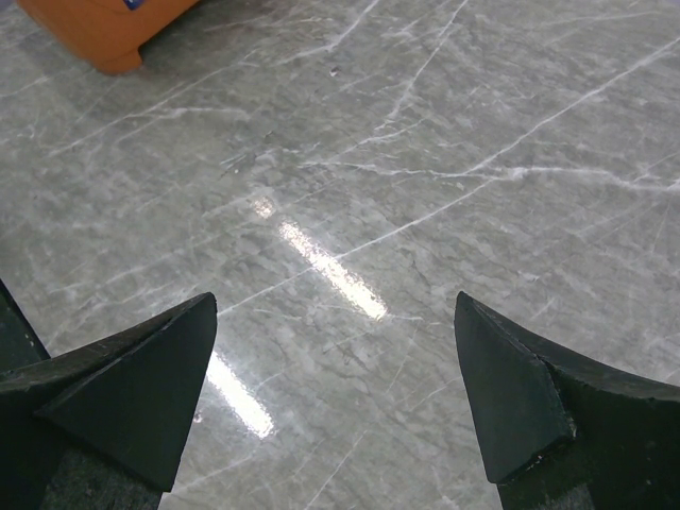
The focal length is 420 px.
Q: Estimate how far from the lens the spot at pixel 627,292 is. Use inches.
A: About 13.4 in.
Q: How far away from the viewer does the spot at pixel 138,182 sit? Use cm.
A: About 45.9 cm.
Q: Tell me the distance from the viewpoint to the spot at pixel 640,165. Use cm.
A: About 37.9 cm.
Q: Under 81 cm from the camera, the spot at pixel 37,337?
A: Yep.
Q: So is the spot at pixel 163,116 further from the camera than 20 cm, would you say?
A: Yep.
